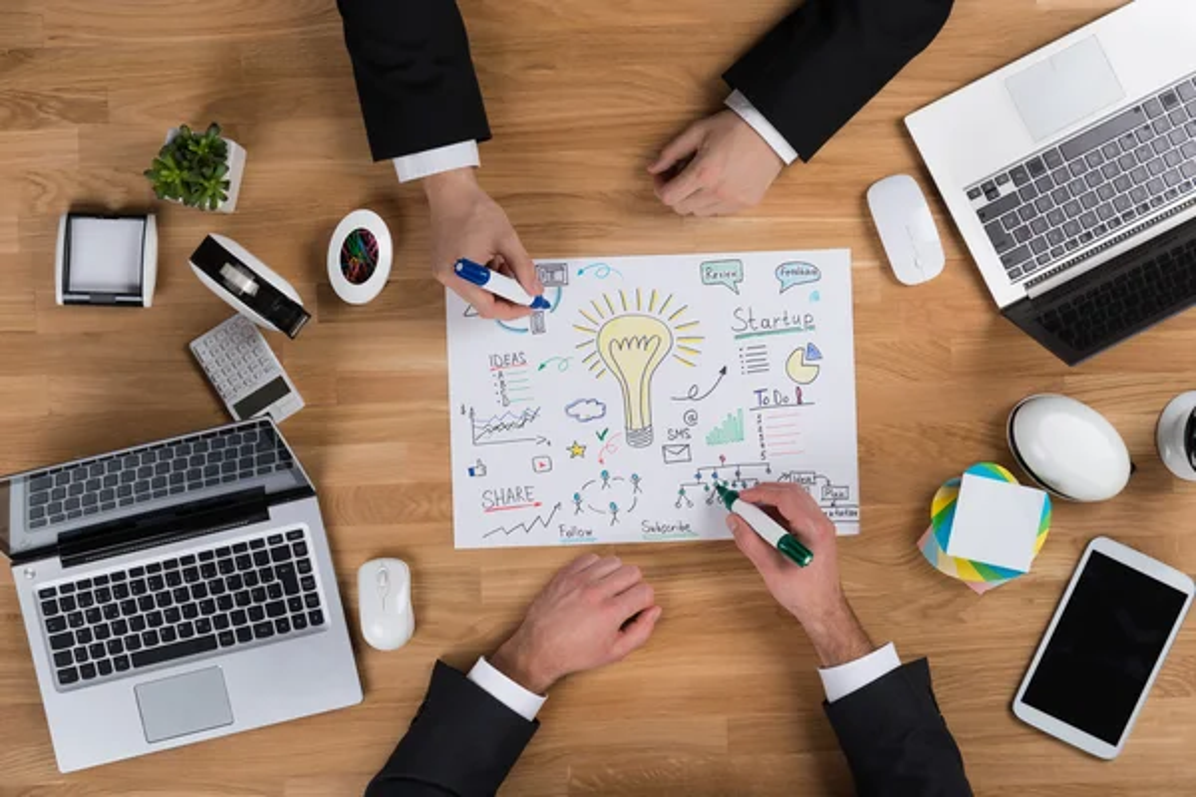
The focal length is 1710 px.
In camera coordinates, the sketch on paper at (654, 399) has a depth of 177 cm.
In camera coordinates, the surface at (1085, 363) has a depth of 178 cm.
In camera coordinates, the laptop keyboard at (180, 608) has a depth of 173 cm.
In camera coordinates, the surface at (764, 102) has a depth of 173 cm.
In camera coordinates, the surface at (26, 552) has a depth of 172 cm.
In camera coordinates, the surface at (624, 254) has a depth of 177 cm.
